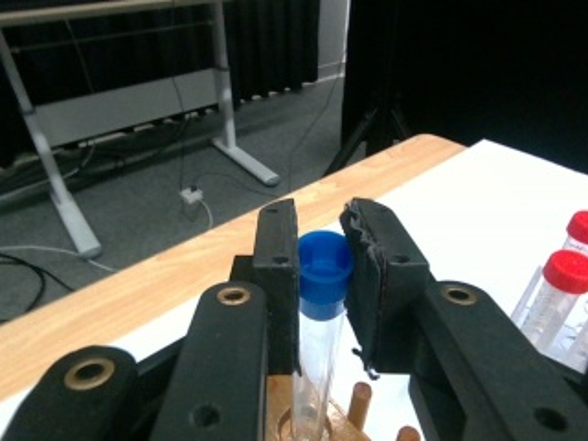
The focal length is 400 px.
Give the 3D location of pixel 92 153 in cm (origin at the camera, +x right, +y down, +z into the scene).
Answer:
(-94.4, -31.5, 184.3)

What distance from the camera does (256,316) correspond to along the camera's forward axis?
6.5 cm

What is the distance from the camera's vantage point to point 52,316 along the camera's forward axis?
35.1cm

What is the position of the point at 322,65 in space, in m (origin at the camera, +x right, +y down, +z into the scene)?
(0.194, -1.068, 2.748)

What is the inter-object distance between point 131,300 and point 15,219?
1456 mm

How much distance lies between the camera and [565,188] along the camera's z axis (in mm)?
488

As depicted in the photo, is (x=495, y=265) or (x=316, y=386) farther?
(x=495, y=265)

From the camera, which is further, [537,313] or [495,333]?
[537,313]

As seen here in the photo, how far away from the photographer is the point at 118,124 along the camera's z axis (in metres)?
1.556

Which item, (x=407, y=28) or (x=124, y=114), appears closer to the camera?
(x=407, y=28)

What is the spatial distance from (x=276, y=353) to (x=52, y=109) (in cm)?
160.1

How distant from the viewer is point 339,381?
11.10 inches

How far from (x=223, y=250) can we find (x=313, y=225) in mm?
108

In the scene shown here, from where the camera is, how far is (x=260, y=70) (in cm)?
237.5

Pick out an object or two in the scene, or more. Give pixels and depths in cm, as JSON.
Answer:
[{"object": "blue-capped tube", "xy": [322, 304], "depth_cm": 9.0}]

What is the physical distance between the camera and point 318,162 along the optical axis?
1.842m

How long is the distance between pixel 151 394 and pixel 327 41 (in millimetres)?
2910

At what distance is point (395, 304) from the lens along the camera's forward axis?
0.075 m
